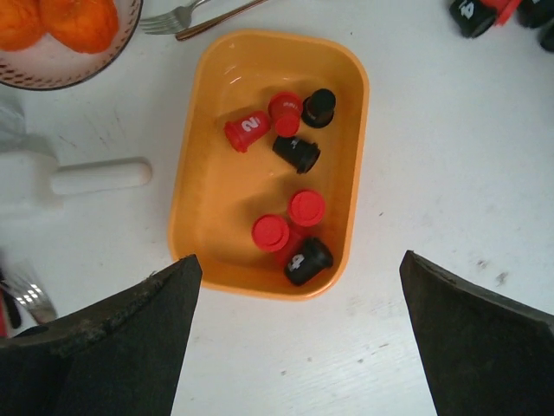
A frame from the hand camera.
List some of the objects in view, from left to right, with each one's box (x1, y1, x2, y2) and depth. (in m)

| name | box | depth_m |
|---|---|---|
| patterned bowl | [0, 0, 143, 91] | 0.369 |
| silver fork | [0, 266, 57, 324] | 0.359 |
| clear plastic cup | [0, 98, 26, 152] | 0.352 |
| orange fruit | [40, 0, 119, 54] | 0.328 |
| silver fork | [139, 0, 210, 35] | 0.382 |
| orange plastic tray | [169, 30, 369, 300] | 0.367 |
| brown utensil handle | [176, 0, 267, 41] | 0.381 |
| red plastic cup | [224, 111, 271, 153] | 0.341 |
| red plastic cup | [252, 215, 290, 252] | 0.325 |
| red plastic cup | [268, 92, 303, 138] | 0.337 |
| black plastic cup | [273, 136, 321, 174] | 0.341 |
| red plastic cup | [274, 224, 309, 267] | 0.331 |
| black plastic cup | [284, 237, 334, 286] | 0.310 |
| red plastic cup | [287, 190, 325, 227] | 0.327 |
| black plastic cup | [302, 88, 337, 128] | 0.336 |
| black plastic cup | [449, 0, 498, 38] | 0.361 |

